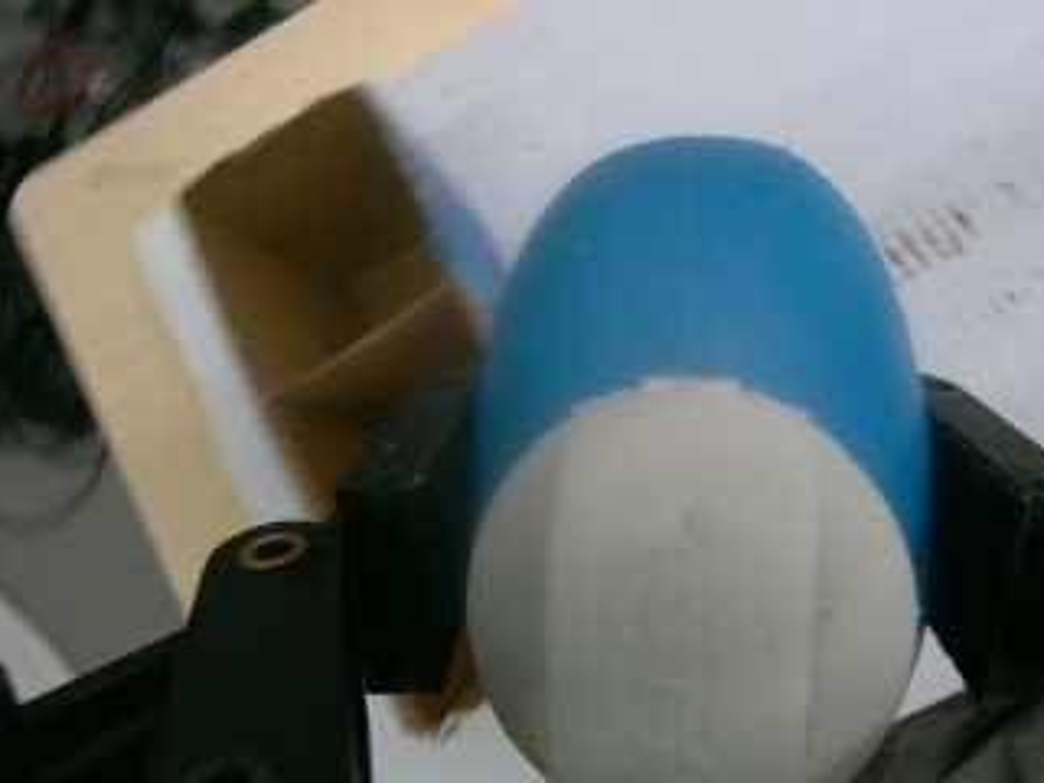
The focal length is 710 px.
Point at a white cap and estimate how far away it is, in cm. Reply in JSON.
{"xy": [693, 595], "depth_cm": 5.6}
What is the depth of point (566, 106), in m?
0.45
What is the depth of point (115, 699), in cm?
6.2
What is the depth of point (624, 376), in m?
0.07
